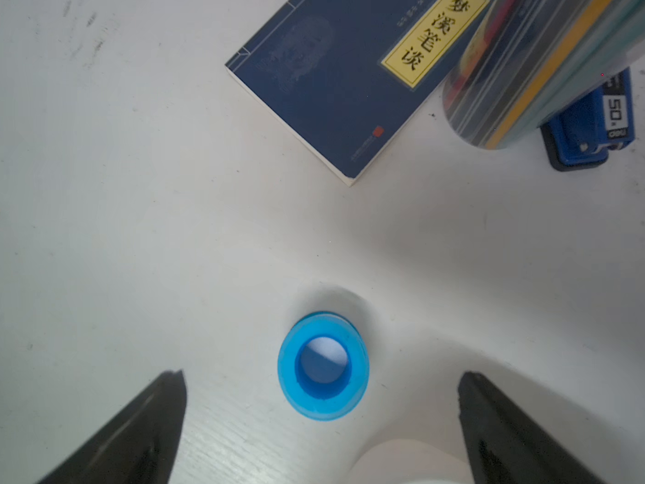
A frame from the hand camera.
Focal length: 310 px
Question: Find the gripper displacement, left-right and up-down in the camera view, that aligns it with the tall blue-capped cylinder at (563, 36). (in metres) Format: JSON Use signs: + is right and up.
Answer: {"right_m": 0.103, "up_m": 0.092}

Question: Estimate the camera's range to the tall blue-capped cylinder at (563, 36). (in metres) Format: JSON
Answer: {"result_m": 0.129}

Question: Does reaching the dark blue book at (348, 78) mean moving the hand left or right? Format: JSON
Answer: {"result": "right"}

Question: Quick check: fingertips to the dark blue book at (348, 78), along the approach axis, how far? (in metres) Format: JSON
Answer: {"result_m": 0.182}

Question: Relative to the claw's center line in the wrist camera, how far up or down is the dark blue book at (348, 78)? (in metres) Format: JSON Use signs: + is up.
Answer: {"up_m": 0.069}

